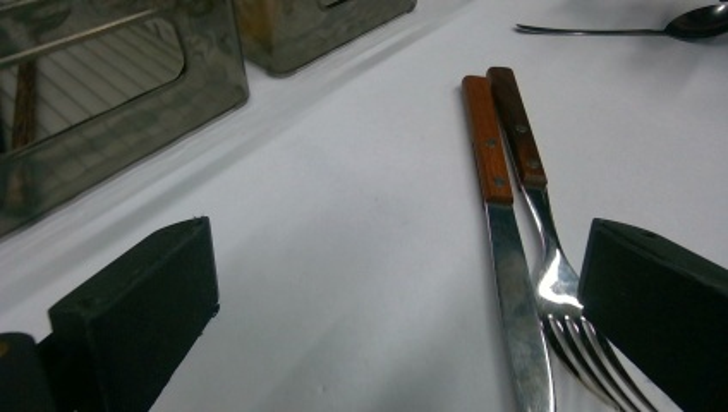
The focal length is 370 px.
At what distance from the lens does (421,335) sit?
13.9 cm

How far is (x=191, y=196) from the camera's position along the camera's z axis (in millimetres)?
170

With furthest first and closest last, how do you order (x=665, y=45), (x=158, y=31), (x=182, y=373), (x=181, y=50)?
(x=665, y=45)
(x=158, y=31)
(x=181, y=50)
(x=182, y=373)

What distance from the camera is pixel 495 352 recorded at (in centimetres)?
13.6

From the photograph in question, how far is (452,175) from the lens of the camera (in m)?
0.190

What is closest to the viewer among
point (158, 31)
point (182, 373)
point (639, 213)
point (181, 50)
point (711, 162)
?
point (182, 373)

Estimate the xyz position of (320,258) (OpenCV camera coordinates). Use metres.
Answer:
(-0.018, 0.022, 0.155)

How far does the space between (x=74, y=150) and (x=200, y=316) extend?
11.9 centimetres

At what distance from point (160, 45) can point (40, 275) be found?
16.2 cm

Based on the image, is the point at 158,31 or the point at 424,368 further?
the point at 158,31

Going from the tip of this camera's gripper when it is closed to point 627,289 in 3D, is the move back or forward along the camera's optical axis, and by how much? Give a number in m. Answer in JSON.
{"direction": "back", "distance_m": 0.039}

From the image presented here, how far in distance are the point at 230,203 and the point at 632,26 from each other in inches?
13.97

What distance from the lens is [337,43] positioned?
0.817 ft

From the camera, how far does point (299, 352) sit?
132 millimetres

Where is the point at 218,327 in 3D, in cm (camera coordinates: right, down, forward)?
(-5.3, 4.4, 13.5)

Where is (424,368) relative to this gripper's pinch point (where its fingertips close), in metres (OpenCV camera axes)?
(0.012, 0.050, 0.018)

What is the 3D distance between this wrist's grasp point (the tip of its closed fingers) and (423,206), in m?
0.066

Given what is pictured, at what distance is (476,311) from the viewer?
146mm

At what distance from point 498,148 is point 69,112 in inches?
8.74

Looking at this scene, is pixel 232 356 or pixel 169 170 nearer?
pixel 232 356

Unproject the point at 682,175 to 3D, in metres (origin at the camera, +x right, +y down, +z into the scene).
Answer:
(0.175, -0.017, 0.203)

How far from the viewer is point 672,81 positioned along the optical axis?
0.263m

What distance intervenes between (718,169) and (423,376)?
0.211 metres

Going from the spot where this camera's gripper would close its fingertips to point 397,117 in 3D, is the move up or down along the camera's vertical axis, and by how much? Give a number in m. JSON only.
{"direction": "up", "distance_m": 0.058}

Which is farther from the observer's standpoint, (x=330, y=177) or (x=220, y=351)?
(x=330, y=177)

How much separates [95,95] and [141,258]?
0.187 metres

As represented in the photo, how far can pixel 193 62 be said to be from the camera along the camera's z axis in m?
0.170
